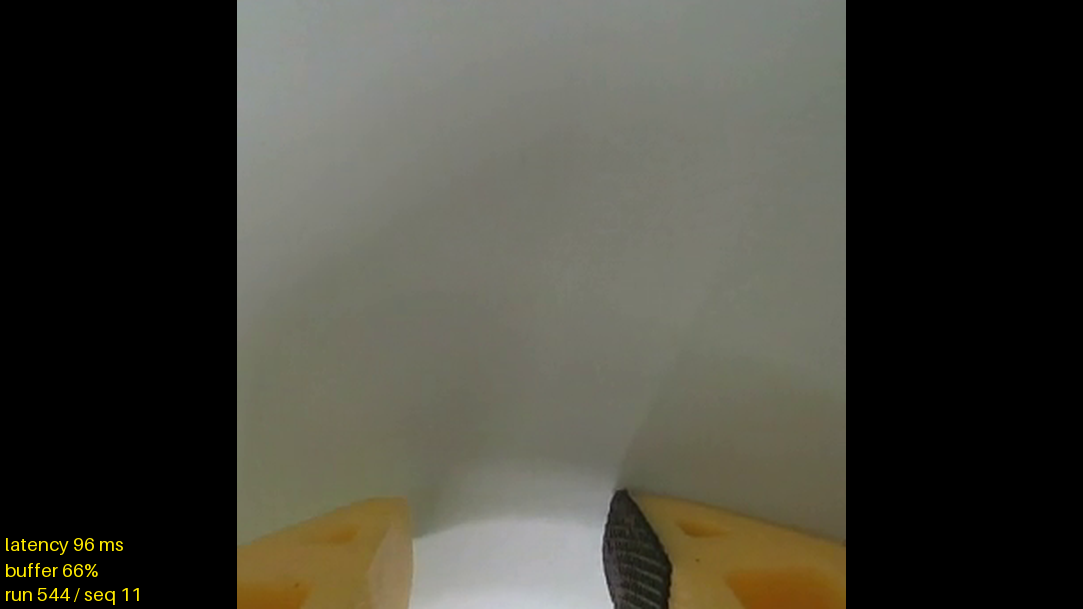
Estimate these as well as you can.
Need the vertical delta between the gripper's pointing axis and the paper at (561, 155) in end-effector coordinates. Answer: 4.8 centimetres up
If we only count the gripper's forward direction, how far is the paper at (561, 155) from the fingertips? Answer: approximately 0.9 centimetres
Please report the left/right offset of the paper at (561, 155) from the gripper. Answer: 0.5 centimetres to the right
